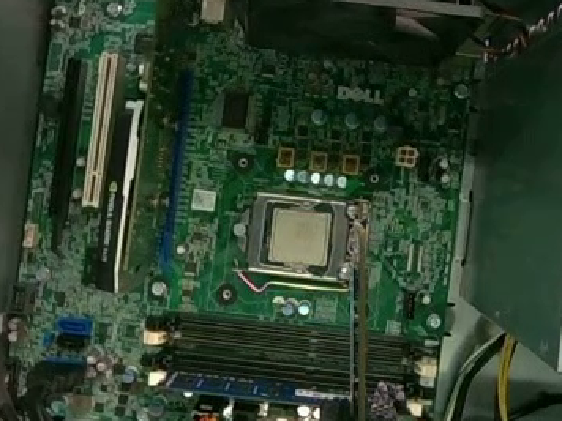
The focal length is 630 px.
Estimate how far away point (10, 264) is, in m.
0.345
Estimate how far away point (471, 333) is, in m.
0.364
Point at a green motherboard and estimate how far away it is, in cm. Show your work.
Position in the image: (202, 160)
Edges: (31, 181), (455, 240)
Apparent span = √((455 − 31)² + (240 − 181)²) = 428 px
Actual span ≈ 24.3 cm
Distance = focal length × actual span ÷ apparent span = 630 × 24.3 ÷ 428 = 35.8 cm
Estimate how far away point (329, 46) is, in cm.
29.4
